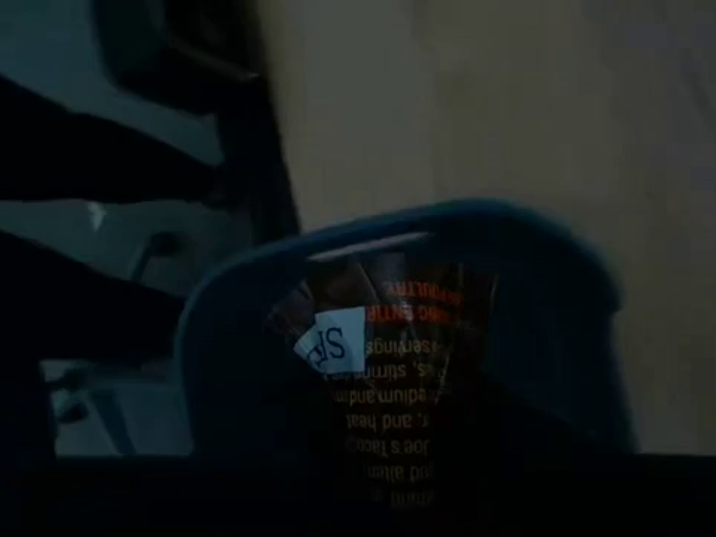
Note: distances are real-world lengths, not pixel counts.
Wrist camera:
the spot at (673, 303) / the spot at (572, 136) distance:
5 centimetres
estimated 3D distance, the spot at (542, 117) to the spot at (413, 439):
10 centimetres
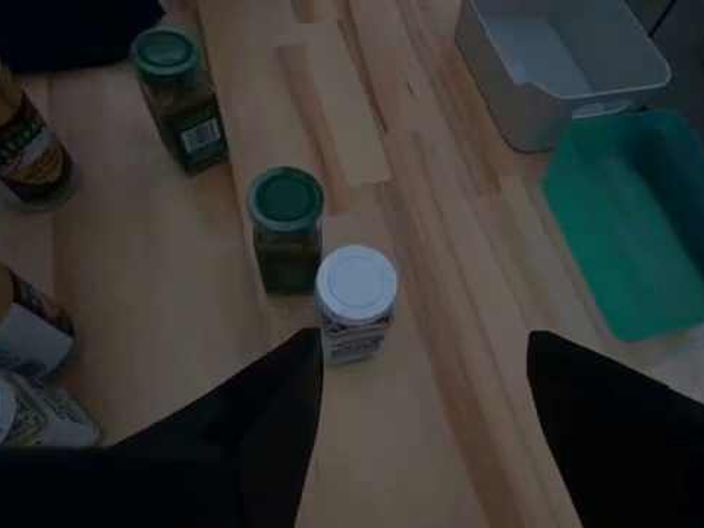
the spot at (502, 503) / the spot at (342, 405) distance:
13 centimetres
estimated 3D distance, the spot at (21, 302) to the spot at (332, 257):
17 centimetres
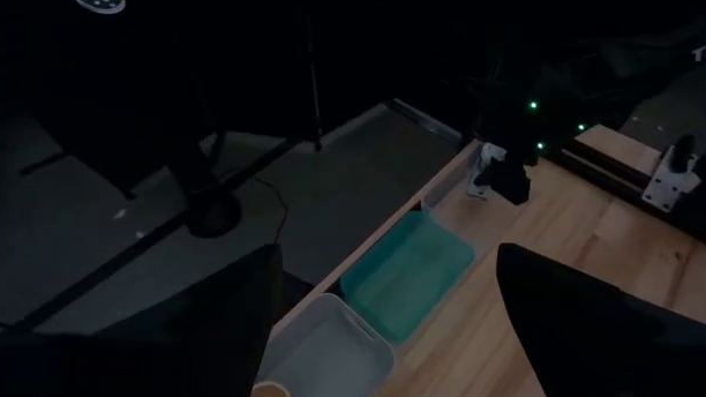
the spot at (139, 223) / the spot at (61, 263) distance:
33 centimetres
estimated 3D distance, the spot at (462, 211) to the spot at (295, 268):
102 centimetres
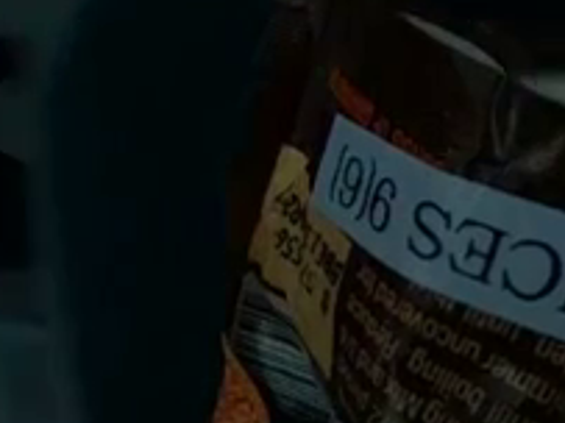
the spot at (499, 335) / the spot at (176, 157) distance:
7 centimetres
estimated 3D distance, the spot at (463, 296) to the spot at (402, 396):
1 centimetre
